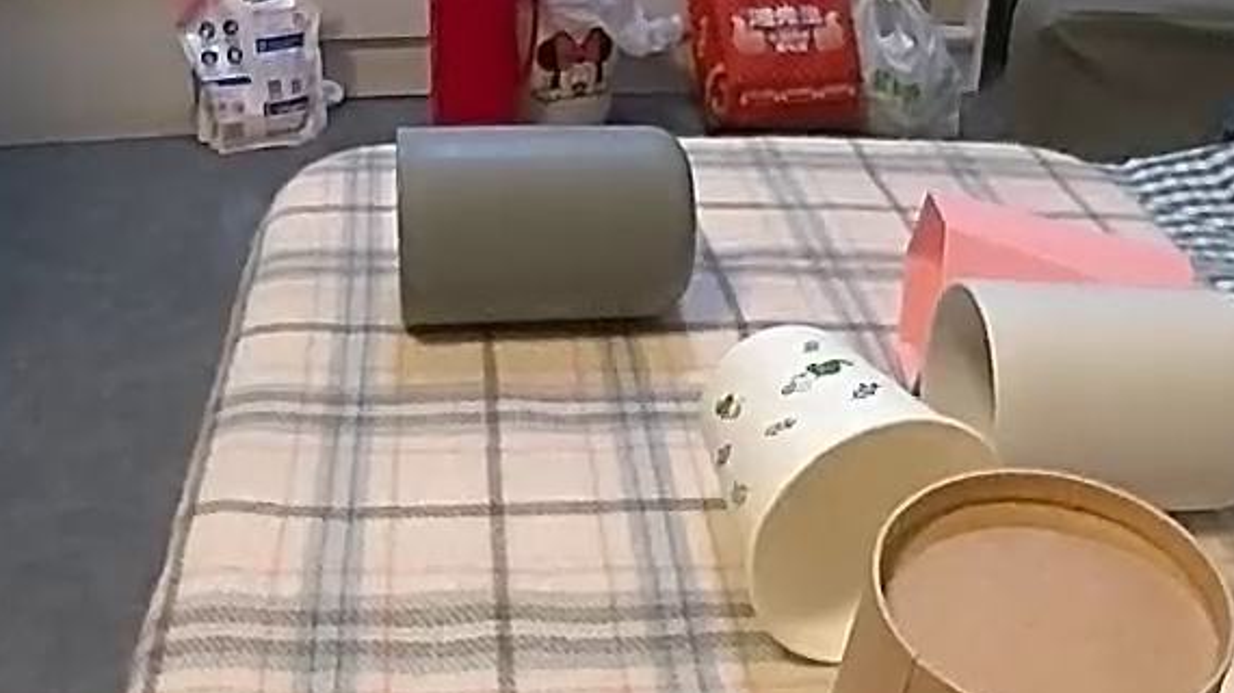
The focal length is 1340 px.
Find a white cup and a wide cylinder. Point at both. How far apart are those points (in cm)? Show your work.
White cup: at (821, 440), depth ≈ 31.5 cm
Wide cylinder: at (520, 226), depth ≈ 44.6 cm
Difference across the image ≈ 10.2 cm
Depth difference = 44.6 - 31.5 = 13.1 cm
Distance = sqrt(difference across the image^2 + depth difference^2) = sqrt(10.2^2 + 13.1^2) = 16.6 cm
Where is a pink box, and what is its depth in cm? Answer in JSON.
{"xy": [966, 237], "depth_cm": 41.3}
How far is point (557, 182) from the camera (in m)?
0.447
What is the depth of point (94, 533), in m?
1.175
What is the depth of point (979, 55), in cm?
213.0
